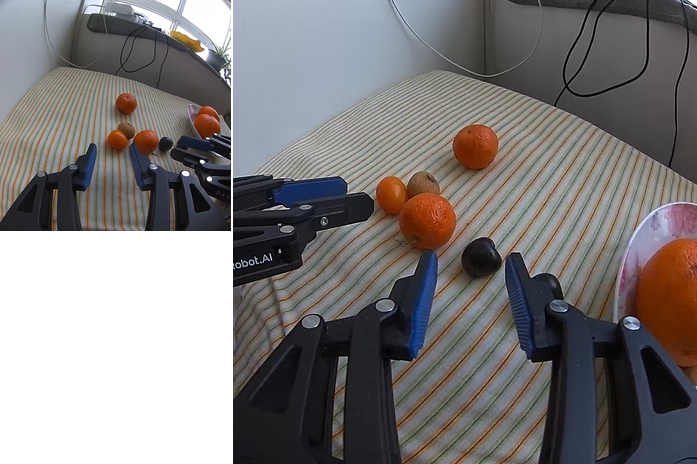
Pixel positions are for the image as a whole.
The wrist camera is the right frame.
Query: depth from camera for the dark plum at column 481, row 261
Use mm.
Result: 142 mm
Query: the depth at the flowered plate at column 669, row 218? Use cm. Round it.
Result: 13 cm
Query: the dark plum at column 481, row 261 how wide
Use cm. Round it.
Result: 2 cm
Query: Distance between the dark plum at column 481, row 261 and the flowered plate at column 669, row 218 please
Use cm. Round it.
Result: 14 cm
